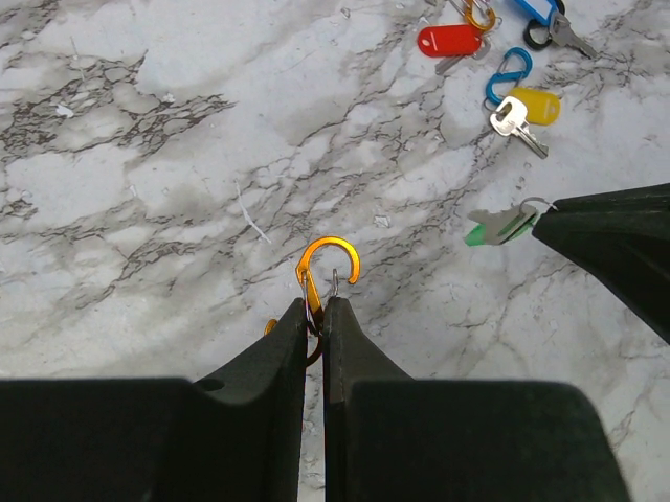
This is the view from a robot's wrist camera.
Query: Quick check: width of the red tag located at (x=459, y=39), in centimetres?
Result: It's about 2.2 centimetres across.
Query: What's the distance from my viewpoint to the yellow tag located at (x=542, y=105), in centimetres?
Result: It's roughly 29.6 centimetres from the lens.
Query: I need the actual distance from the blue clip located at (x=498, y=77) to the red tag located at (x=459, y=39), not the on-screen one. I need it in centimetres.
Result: Somewhere around 4.0 centimetres.
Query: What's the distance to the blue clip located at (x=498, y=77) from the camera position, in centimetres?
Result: Close to 29.2 centimetres.
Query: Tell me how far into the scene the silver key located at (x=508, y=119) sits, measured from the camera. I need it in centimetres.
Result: 28.8 centimetres.
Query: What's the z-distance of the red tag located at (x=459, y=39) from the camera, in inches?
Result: Looks like 11.4 inches.
